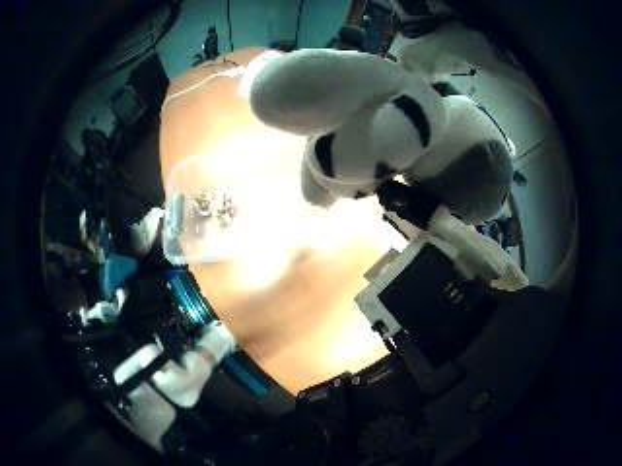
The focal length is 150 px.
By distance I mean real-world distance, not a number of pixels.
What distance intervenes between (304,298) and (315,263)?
0.12m

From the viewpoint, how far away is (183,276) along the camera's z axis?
0.46 metres

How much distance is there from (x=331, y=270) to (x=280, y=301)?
0.20m

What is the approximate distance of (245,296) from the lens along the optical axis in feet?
1.45

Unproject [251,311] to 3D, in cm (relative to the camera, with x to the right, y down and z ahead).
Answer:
(-18.9, 27.7, 43.3)

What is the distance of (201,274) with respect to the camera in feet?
1.43

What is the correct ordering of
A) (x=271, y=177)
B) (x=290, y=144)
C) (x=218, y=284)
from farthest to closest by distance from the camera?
(x=271, y=177)
(x=218, y=284)
(x=290, y=144)

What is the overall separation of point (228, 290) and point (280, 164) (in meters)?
0.47

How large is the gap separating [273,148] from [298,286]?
439 mm

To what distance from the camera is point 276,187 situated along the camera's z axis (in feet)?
1.72

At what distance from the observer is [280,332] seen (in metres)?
0.43

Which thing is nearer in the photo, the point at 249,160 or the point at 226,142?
the point at 249,160

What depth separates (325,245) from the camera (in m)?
0.50

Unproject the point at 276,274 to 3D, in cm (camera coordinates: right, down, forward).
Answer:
(-10.3, 15.1, 46.9)

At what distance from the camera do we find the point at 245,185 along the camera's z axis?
51.3 cm

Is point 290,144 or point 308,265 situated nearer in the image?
point 290,144

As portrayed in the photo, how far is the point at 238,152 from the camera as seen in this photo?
0.36m

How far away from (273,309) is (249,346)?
0.17 meters

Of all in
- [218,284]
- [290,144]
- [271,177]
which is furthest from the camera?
[271,177]

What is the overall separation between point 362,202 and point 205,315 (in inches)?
30.22

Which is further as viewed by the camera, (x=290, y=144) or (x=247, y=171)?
(x=247, y=171)

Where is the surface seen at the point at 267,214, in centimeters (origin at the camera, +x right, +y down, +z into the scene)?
(-14.3, -5.3, 50.3)

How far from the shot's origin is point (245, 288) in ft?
1.47
